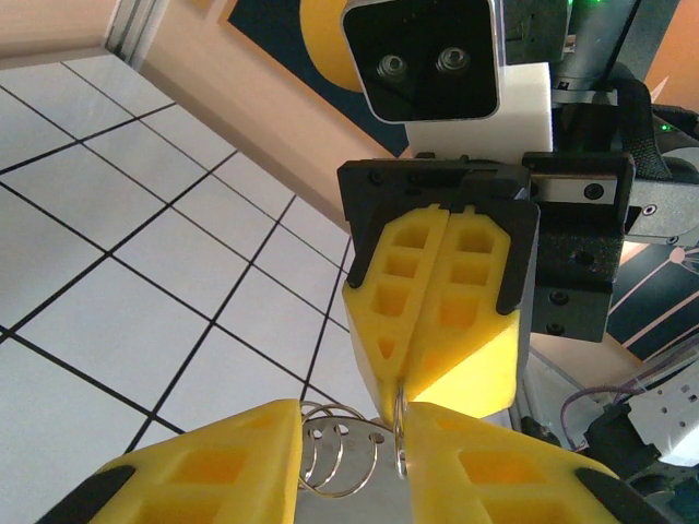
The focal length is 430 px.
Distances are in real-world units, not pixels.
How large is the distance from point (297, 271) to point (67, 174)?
9.48 inches

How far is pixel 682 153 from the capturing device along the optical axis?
0.699 feet

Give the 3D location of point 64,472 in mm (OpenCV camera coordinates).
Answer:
(-155, 114, 235)

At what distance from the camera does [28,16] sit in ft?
1.462

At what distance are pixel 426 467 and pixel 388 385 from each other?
0.036 m

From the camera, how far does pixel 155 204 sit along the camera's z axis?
0.421 m

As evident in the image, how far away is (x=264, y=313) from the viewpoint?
16.43 inches

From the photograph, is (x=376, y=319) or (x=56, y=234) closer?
(x=376, y=319)

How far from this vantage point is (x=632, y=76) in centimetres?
20.4

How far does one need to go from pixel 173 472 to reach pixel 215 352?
11.85 inches

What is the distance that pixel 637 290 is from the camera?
0.717 m

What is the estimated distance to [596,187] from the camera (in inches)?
5.65

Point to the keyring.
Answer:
(401,436)

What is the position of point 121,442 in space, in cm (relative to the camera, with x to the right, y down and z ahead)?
(-13.8, 10.9, 26.2)

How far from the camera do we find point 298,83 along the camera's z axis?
623 mm

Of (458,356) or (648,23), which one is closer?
(458,356)

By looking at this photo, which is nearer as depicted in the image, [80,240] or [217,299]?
[80,240]

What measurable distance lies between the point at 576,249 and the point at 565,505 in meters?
0.112
